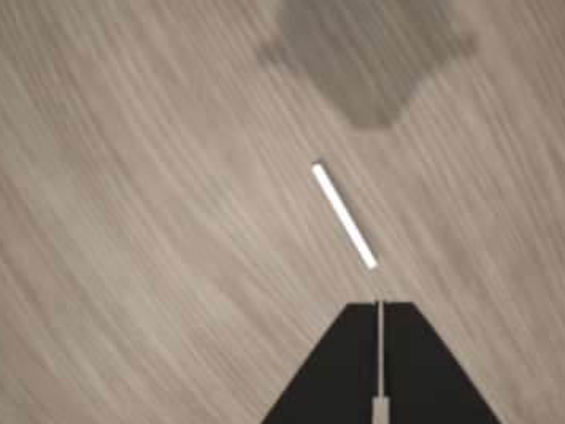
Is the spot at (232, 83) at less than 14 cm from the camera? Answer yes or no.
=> no
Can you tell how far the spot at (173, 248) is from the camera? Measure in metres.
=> about 0.259 m
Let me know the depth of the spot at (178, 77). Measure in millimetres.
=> about 230 mm
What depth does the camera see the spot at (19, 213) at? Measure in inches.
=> about 10.7 in
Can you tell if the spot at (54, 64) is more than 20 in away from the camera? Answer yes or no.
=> no
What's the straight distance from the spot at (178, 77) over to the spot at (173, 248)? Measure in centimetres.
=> about 9.7 cm
